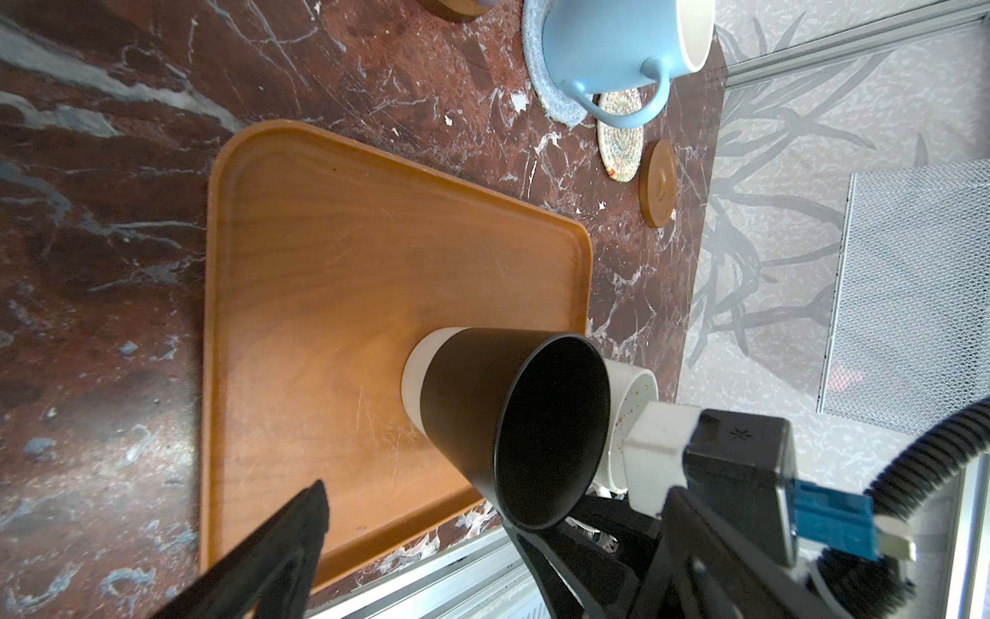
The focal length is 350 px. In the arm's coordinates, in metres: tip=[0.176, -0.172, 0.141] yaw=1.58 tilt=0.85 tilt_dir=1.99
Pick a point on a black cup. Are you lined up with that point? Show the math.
Black cup: at (471, 408)
Going straight down, the gripper lands at: (308, 384)
Offset right in the picture ≈ 0.044 m
Offset up in the picture ≈ -0.004 m
Picture right, in the arm's axes = (cos(yaw), sin(yaw)) = (cos(1.58), sin(1.58)) = (-0.009, 1.000)
Picture up, in the arm's axes = (-sin(yaw), cos(yaw)) = (-1.000, -0.009)
Move = offset right × picture right + offset up × picture up = 0.044 × (-0.009, 1.000) + (-0.004) × (-1.000, -0.009) = (0.004, 0.044) m
Target = tip + move = (0.176, -0.172) + (0.004, 0.044) = (0.180, -0.128) m
Length of the move = √(0.004² + 0.044²) = 0.044 m
Lined up (within 0.02 m)? 0.044 ≥ 0.02, so no
